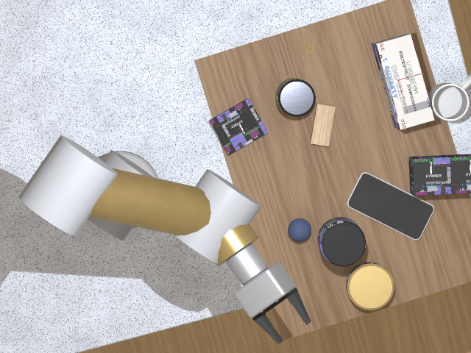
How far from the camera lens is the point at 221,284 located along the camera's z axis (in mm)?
3712

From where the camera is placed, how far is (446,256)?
371.3cm

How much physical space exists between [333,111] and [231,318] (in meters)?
0.811

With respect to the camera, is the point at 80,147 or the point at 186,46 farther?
the point at 186,46

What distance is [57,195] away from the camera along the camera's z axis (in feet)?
10.392

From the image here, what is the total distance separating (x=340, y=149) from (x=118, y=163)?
1.398 ft

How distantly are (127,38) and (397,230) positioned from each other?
0.600m

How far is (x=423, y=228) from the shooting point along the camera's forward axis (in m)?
3.700

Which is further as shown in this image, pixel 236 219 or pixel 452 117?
pixel 452 117

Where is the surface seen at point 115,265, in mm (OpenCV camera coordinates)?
(-219, 163, 3707)

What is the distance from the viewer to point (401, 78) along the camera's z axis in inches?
141.09

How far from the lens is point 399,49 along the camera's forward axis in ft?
11.746

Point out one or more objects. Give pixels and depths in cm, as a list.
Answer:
- ball [299,229]: 366.2 cm
- block [322,124]: 366.9 cm

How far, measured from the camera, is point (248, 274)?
10.977ft

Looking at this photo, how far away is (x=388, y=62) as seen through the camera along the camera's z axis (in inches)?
140.99

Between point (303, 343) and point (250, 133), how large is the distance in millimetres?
811

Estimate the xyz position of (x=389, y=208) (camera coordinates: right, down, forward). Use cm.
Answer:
(28.0, 5.8, 369.7)

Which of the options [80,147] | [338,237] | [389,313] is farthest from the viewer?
[389,313]
